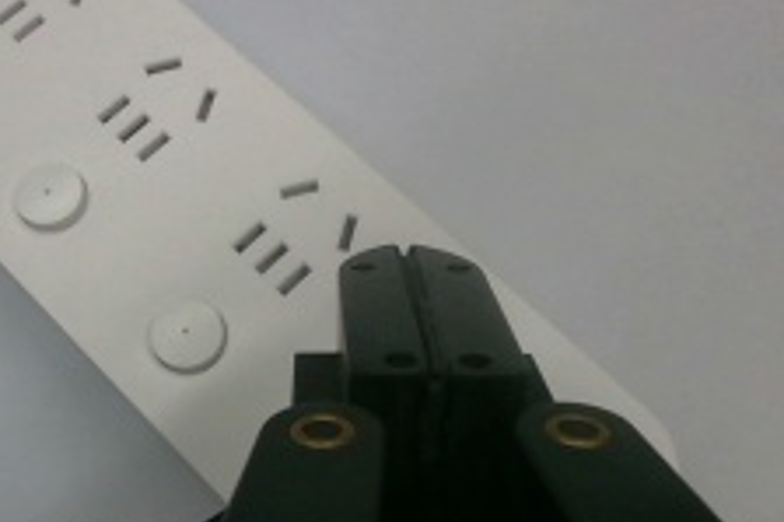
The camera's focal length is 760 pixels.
Suppose the image is cut in two down the middle and only the left piece is saved. Is the power strip in the saved piece?
A. no
B. yes
Answer: B
With x growing to the right, is centre_x minus the round button at (187, 331)'s x greater than zero?
A. yes
B. no
Answer: A
